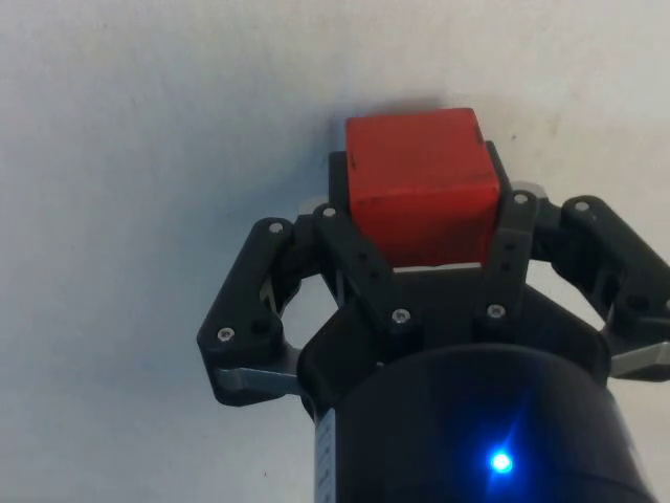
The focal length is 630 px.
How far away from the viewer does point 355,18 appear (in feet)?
0.790

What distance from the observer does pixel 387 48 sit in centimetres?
25.0

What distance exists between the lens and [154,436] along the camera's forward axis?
1.438 feet

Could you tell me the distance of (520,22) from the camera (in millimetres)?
246

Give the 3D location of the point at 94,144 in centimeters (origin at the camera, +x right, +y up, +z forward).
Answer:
(-10.3, 5.1, 27.3)

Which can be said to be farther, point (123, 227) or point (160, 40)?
point (123, 227)

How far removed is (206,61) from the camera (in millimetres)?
250

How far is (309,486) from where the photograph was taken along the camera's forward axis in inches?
19.67

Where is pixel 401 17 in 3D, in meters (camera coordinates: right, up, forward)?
(0.024, 0.093, 0.242)

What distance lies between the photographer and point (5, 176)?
11.14 inches

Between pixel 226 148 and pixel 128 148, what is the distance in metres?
0.042

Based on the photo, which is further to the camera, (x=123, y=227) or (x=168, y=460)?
(x=168, y=460)

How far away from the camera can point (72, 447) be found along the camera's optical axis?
1.454ft

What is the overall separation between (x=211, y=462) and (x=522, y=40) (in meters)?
0.357

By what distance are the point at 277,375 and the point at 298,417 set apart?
11.43 inches

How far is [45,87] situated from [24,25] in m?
0.025

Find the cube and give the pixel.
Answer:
(419,184)
